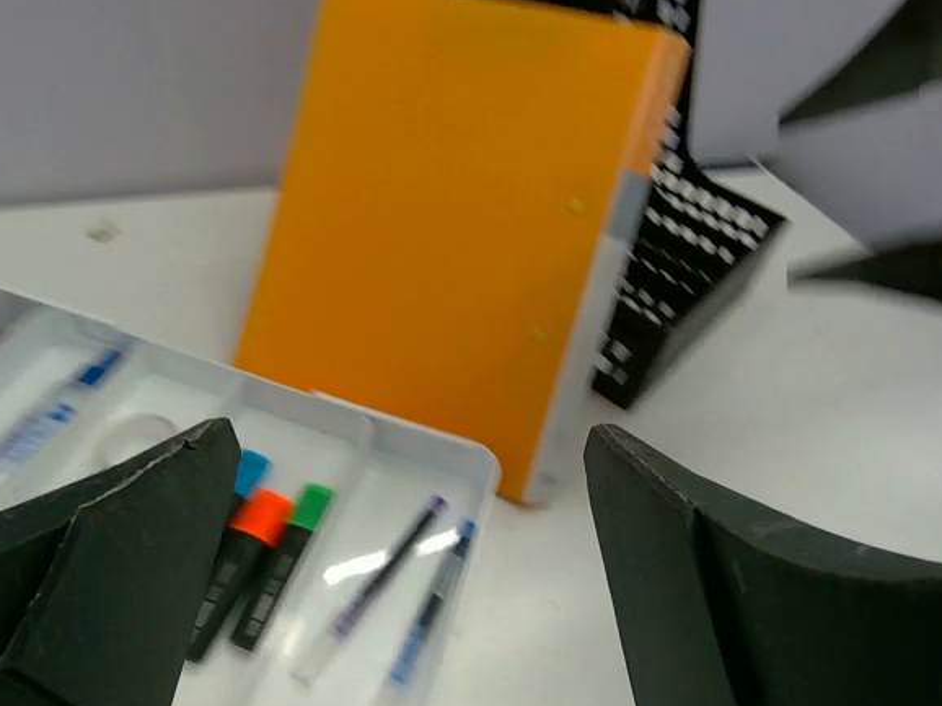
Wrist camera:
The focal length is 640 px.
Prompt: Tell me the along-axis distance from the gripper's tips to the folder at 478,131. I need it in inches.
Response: Still 11.9 inches.

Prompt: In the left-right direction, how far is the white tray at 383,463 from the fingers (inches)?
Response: About 1.1 inches to the left.

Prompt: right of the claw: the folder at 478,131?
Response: Yes

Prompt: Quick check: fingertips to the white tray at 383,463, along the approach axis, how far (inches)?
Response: About 5.9 inches, forward only.

